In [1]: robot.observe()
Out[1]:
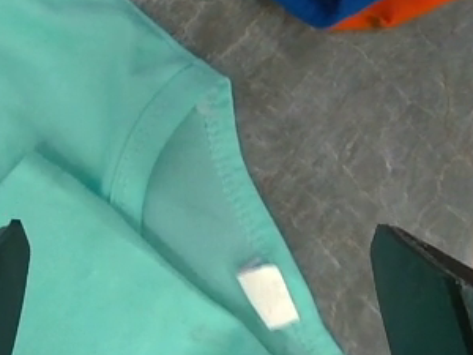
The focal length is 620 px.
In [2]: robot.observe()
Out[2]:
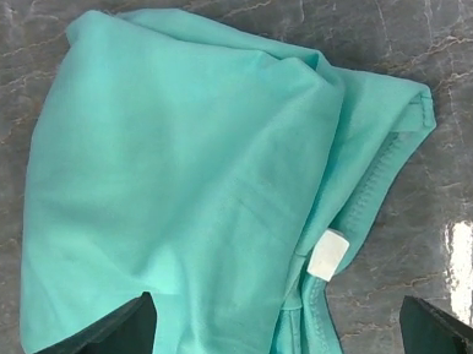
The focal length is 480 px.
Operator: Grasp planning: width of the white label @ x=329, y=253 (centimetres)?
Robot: 1.6
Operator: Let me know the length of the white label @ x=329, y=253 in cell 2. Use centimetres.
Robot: 2.7
